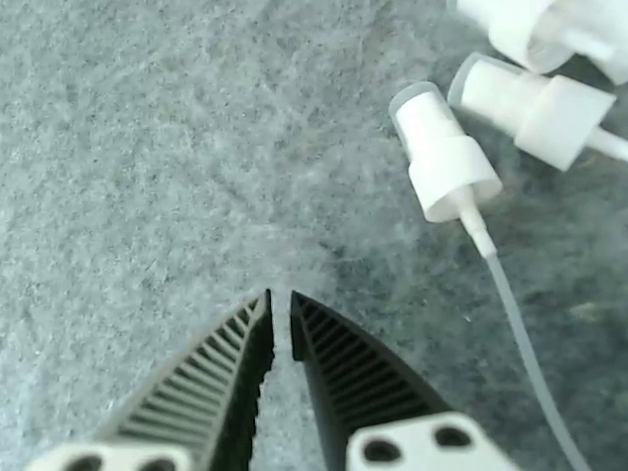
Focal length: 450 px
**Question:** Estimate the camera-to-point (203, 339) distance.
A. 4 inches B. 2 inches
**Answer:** A

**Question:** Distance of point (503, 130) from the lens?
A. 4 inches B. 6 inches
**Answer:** B

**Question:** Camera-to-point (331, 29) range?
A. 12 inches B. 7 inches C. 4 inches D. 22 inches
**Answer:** B

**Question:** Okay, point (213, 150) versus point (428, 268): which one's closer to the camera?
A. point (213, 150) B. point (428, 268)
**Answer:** B

